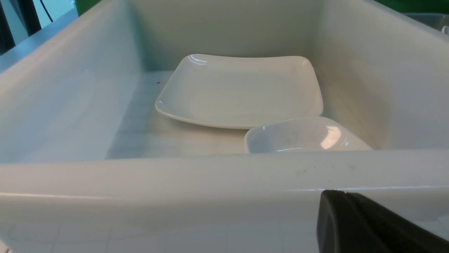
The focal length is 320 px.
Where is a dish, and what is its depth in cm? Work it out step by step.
Location: (302, 135)
Endpoints: (245, 136), (352, 132)
Apparent span = √((352 − 245)² + (136 − 132)²) = 107 px
Actual span ≈ 11.7 cm
Distance = focal length × actual span ÷ apparent span = 320 × 11.7 ÷ 107 = 35.0 cm
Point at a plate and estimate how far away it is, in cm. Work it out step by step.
Location: (242, 90)
Endpoints: (162, 90), (321, 93)
Apparent span = √((321 − 162)² + (93 − 90)²) = 159 px
Actual span ≈ 23.7 cm
Distance = focal length × actual span ÷ apparent span = 320 × 23.7 ÷ 159 = 47.7 cm
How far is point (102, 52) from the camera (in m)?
0.396
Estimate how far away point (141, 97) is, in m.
0.492
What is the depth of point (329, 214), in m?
0.093
